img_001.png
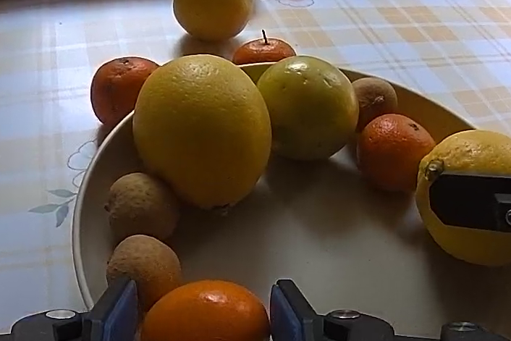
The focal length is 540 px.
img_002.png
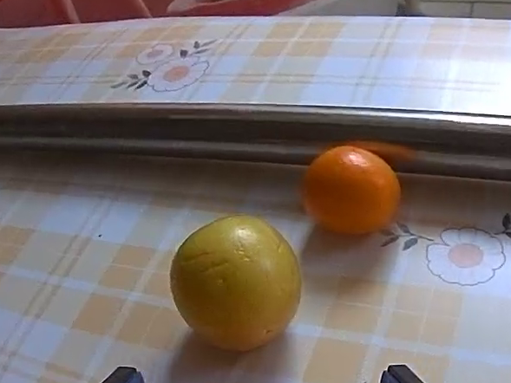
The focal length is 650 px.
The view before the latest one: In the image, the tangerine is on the left.
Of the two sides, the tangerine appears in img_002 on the right.
